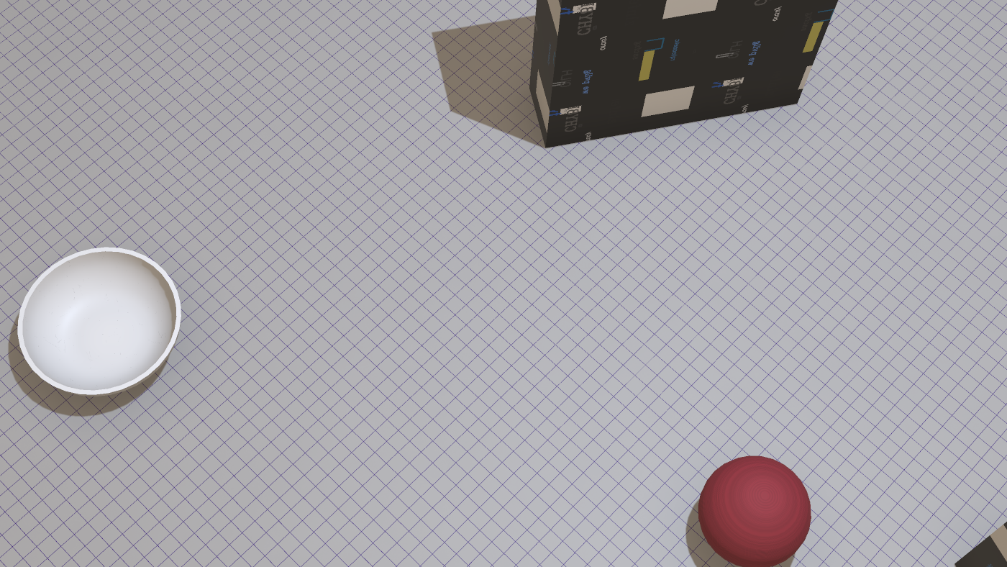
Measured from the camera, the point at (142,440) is 919 millimetres away.
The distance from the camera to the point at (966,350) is 964 millimetres.
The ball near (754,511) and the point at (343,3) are 489 millimetres apart.
